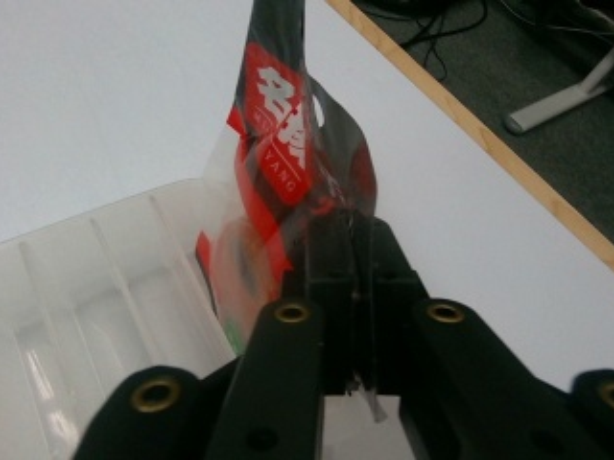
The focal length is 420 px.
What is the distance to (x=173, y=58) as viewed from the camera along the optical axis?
304 millimetres

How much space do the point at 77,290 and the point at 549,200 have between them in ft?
1.044

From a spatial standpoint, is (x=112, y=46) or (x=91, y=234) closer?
(x=91, y=234)

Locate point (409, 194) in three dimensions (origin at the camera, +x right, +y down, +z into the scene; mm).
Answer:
(67, -23, 271)

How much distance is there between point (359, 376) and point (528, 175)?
299mm

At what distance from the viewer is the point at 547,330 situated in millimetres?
235

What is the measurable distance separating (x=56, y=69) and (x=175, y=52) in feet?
0.268

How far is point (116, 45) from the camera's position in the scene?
11.93 inches

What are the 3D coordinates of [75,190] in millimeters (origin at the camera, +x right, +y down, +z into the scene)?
(-133, -23, 237)

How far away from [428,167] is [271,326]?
240mm

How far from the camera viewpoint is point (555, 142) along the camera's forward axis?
1.322 metres

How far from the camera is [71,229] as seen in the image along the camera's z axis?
17.9 centimetres

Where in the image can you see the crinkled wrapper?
[330,161]

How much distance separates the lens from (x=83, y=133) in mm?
258

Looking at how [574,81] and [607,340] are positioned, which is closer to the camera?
[607,340]

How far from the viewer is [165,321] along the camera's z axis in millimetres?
206

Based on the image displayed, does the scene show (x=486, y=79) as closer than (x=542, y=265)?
No

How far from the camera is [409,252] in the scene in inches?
9.71
